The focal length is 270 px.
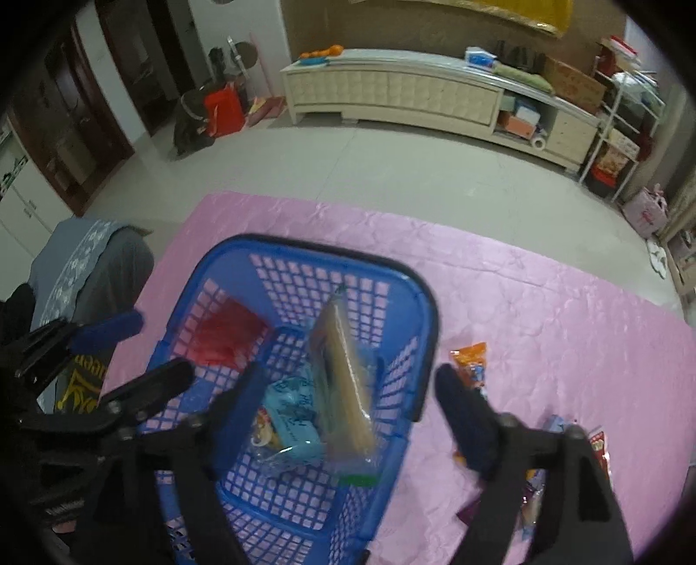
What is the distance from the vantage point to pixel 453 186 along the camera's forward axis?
969 mm

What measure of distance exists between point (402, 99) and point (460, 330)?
1271 mm

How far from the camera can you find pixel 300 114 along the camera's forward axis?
4.214 ft

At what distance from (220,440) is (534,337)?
315 mm

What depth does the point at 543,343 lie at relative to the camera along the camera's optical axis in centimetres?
24.7

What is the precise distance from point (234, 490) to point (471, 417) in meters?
0.259

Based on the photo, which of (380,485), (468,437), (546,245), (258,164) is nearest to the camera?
(468,437)

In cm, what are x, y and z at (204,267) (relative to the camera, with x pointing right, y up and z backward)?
(-11.1, 2.2, -18.1)

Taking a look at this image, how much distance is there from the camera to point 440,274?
29.9 cm

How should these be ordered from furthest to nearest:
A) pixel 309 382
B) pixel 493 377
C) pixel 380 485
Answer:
pixel 493 377, pixel 309 382, pixel 380 485

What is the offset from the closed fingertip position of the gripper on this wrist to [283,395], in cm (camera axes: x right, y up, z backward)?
(-5.6, -4.6, -7.6)

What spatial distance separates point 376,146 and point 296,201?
963 millimetres

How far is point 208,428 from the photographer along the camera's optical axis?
0.229 feet

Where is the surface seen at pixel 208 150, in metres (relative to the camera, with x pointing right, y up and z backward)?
(-0.884, 0.911, -1.317)

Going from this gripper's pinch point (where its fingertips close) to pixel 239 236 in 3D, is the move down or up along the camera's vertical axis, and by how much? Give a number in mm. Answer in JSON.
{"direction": "up", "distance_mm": 81}

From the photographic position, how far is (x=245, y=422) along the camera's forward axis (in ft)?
0.284

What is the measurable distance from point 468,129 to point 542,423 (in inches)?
53.55

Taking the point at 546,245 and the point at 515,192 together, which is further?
the point at 515,192

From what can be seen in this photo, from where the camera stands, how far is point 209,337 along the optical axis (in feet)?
0.637

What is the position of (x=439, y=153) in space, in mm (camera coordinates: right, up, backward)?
(423, 666, -1073)

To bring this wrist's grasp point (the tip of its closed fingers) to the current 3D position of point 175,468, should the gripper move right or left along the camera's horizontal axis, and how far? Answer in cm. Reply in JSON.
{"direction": "left", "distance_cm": 5.0}

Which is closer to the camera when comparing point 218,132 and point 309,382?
point 309,382

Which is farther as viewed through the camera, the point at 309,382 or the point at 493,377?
the point at 493,377

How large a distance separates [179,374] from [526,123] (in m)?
1.536

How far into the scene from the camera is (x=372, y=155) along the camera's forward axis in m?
1.088

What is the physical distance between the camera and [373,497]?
106 mm

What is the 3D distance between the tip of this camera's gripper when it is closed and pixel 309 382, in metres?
0.089
